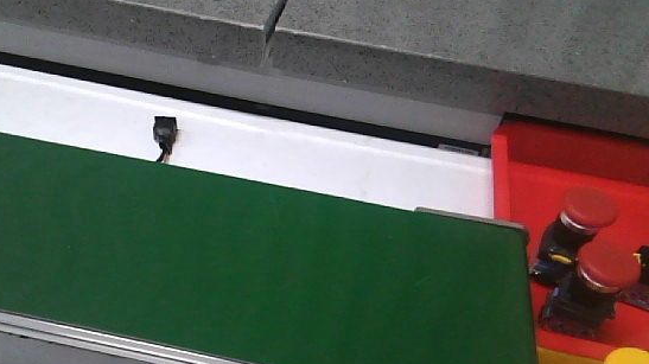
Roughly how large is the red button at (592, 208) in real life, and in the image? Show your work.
Real size ≈ 3.7 cm
Opposite edges: (564, 208), (617, 208)
Apparent size = 617 − 564 = 53 px
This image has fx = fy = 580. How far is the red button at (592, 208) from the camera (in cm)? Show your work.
Depth = focal length × real size ÷ apparent size = 580 × 3.7 ÷ 53 = 40.5 cm
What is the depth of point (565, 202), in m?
0.416
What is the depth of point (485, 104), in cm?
52.1
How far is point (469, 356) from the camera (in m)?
0.336
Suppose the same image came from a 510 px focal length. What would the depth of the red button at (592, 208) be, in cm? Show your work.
Depth = focal length × real size ÷ apparent size = 510 × 3.7 ÷ 53 = 35.6 cm
